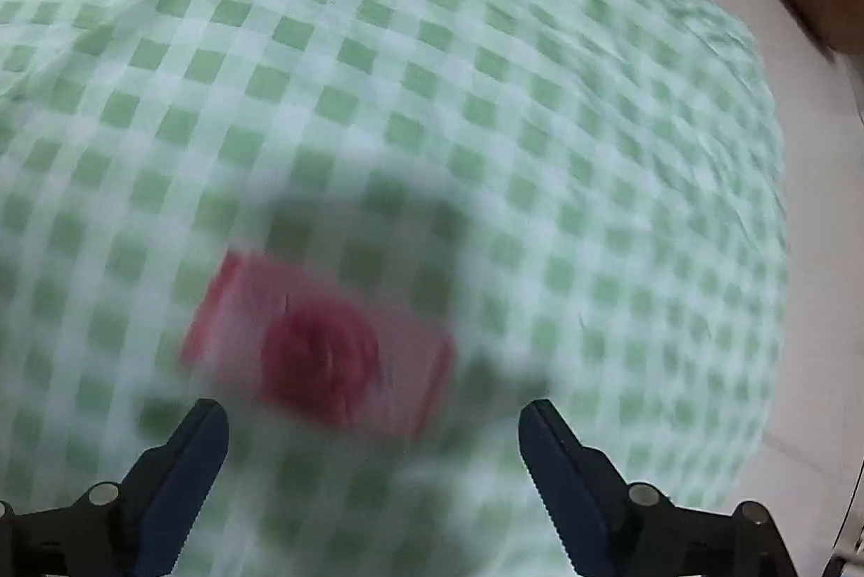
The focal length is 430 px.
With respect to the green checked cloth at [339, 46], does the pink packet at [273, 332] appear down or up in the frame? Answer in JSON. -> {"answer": "down"}
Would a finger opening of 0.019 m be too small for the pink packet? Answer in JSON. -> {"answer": true}
